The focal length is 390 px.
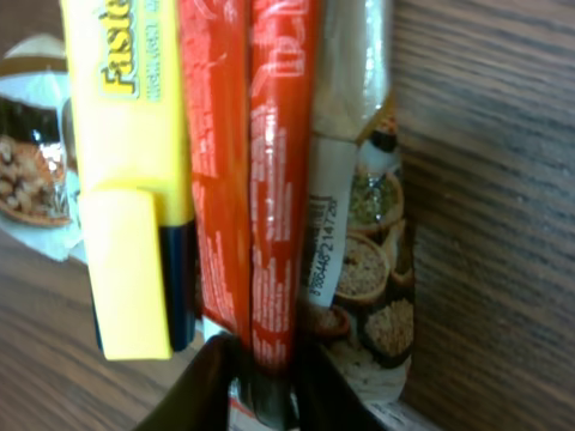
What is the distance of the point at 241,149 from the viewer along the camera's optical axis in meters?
0.070

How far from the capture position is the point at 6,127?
110 mm

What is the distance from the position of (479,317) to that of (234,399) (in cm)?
6.2

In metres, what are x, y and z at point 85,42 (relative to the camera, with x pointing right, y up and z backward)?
(-0.037, 0.031, -0.068)

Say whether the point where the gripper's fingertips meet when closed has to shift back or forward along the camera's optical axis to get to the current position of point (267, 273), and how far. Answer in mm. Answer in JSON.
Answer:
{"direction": "back", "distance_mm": 20}

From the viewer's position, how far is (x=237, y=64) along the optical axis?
65 millimetres

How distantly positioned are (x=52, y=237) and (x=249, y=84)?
83mm

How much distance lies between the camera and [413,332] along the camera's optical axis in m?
0.099

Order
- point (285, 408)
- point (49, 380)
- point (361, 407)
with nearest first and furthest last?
point (361, 407) < point (285, 408) < point (49, 380)

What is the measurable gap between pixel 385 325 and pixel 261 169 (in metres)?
0.048

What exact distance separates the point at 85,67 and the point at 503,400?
118 mm

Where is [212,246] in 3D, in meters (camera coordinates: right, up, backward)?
(-0.015, -0.006, -0.077)

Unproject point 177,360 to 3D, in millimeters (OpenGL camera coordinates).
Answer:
(-38, -50, -132)

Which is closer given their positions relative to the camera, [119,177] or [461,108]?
[119,177]

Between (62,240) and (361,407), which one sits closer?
(361,407)

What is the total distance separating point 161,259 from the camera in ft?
0.263

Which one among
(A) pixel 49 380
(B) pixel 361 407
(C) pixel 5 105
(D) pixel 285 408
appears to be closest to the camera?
(B) pixel 361 407

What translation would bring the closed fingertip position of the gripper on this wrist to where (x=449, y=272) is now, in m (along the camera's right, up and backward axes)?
(0.046, 0.020, -0.005)

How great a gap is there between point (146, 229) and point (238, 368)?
3.6 centimetres

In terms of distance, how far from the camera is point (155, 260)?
7.9 centimetres

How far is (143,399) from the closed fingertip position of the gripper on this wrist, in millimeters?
72

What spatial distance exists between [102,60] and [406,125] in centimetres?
7.3

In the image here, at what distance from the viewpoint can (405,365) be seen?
0.322 ft

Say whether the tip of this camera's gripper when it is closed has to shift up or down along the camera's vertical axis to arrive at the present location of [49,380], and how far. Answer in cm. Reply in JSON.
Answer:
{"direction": "down", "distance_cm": 3.5}

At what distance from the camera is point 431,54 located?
0.327 ft

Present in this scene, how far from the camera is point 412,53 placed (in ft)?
0.333
